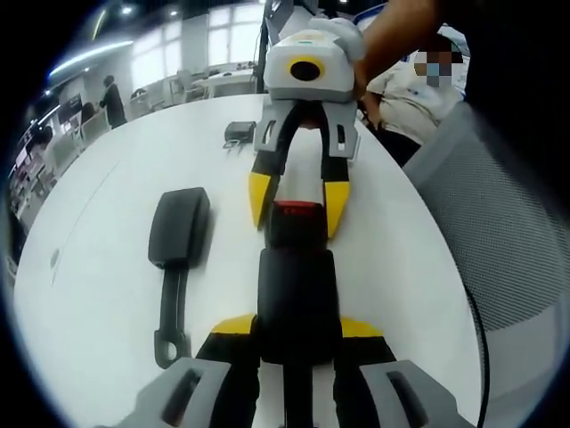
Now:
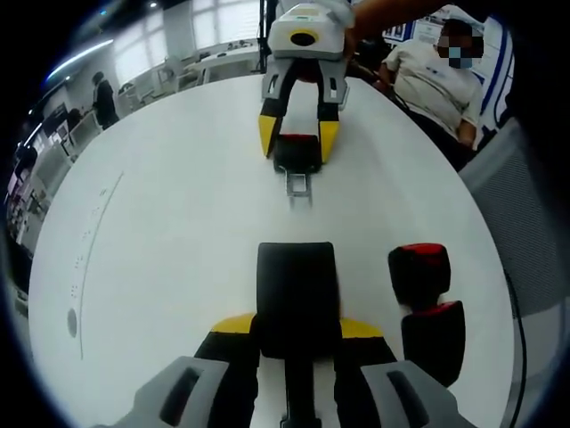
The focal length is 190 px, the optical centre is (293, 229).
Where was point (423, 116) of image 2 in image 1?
[400, 135]
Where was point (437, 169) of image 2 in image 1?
[374, 162]
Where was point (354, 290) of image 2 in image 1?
[236, 230]
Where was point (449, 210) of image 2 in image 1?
[373, 190]
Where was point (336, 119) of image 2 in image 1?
moved
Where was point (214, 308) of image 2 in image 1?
[143, 232]
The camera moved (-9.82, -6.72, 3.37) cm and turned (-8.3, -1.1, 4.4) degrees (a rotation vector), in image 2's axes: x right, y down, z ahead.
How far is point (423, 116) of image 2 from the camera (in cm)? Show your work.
Match in image 1: (400, 135)
Lens distortion: too large to triangulate
Depth by eye ≈ 57.0 cm
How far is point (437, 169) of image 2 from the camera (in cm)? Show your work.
Match in image 1: (374, 162)
Lens distortion: too large to triangulate
Depth by eye ≈ 22.6 cm
